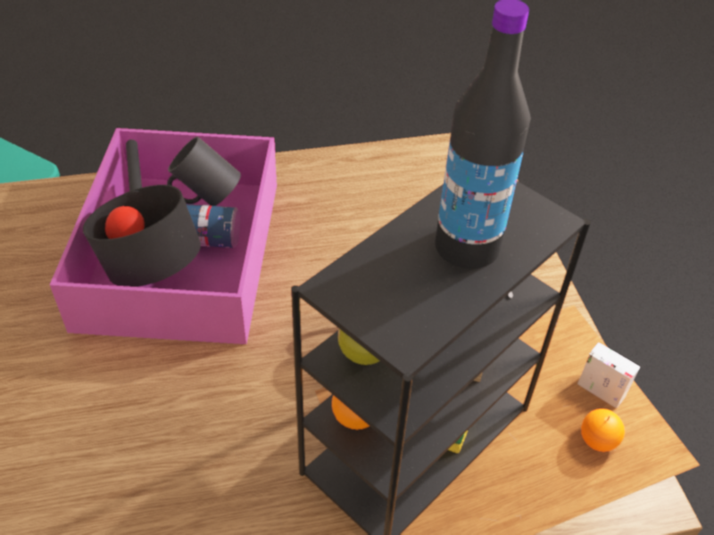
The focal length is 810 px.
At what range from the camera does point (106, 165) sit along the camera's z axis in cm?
146.9

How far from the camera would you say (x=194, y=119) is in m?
2.783

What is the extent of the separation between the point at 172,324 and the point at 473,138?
0.704 meters

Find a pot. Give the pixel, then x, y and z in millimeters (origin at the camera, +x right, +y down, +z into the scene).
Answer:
(150,244), at (-326, -36, 1272)

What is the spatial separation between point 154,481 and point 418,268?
1.771 ft

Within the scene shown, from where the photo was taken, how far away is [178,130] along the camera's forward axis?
8.978 feet

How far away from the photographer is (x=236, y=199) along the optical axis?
157.9cm

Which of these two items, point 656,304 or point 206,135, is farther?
point 656,304

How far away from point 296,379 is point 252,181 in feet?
2.255

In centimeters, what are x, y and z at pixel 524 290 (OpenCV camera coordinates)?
(22.2, 3.0, 107.2)

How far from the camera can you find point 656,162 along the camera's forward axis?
269.8 centimetres

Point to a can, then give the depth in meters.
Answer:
(216, 225), 1.435 meters

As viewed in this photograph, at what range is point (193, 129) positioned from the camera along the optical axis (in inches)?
107.96

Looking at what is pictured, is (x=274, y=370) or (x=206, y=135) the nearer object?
(x=274, y=370)

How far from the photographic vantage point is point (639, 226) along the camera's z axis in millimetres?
2484

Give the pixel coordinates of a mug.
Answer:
(203, 172)

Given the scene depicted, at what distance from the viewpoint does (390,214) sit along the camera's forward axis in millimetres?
1567

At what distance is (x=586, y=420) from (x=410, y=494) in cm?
28.9

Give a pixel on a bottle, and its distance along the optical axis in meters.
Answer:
(485, 149), 0.788 meters

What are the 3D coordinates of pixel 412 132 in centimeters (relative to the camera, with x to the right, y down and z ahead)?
(19.1, -46.4, 277.0)

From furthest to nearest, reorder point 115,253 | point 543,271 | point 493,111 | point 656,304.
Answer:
point 656,304
point 543,271
point 115,253
point 493,111
